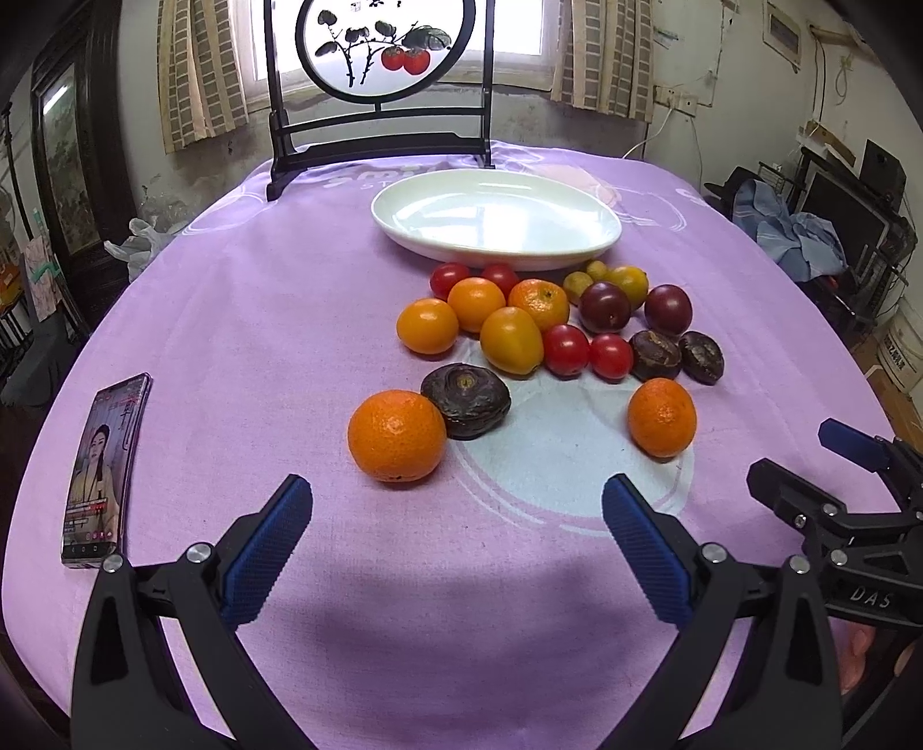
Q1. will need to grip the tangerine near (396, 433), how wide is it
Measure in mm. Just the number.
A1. 44

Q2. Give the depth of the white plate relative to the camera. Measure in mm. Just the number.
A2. 357

